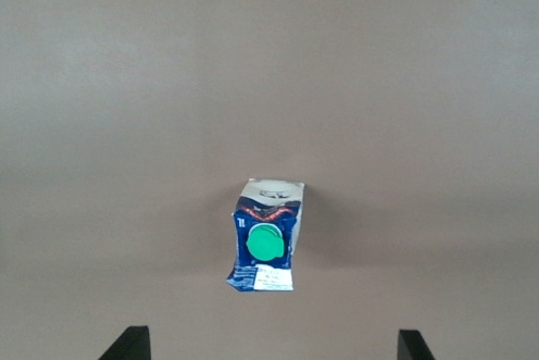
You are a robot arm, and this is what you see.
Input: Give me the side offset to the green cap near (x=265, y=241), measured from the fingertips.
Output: 2.4 centimetres to the left
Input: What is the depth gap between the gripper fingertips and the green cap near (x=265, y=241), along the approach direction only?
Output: 22.2 centimetres
